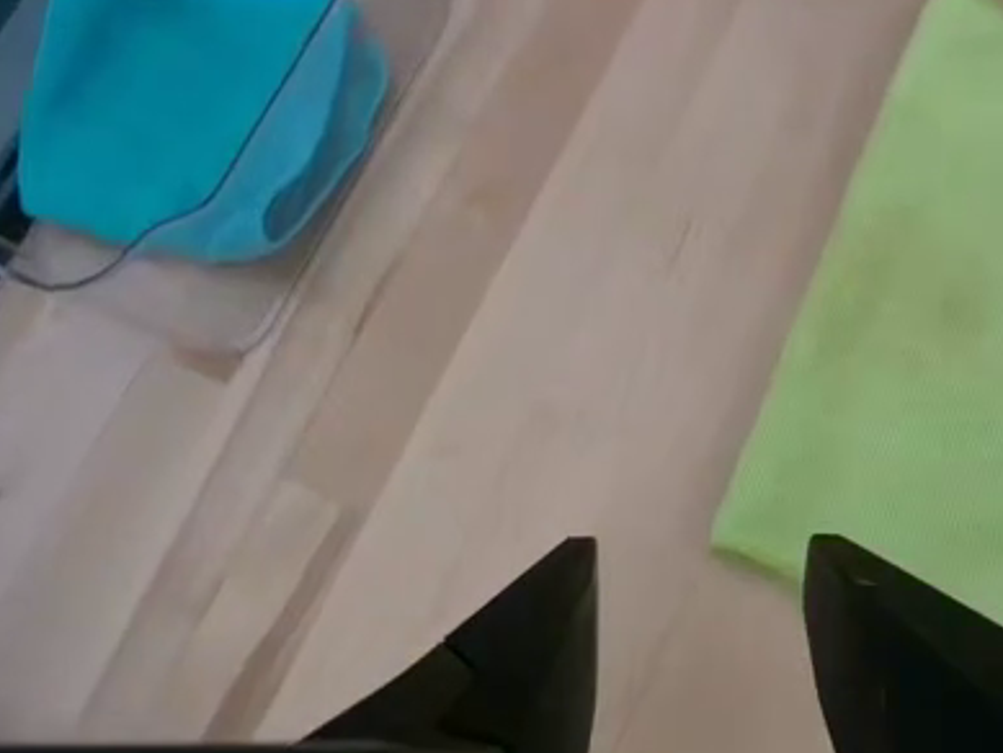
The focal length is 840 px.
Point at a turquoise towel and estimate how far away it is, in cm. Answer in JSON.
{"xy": [174, 42], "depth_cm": 41.3}
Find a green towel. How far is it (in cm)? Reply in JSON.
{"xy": [963, 408], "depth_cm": 35.6}
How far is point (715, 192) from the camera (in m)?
0.393
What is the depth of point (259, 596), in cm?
36.7
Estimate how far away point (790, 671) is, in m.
0.338
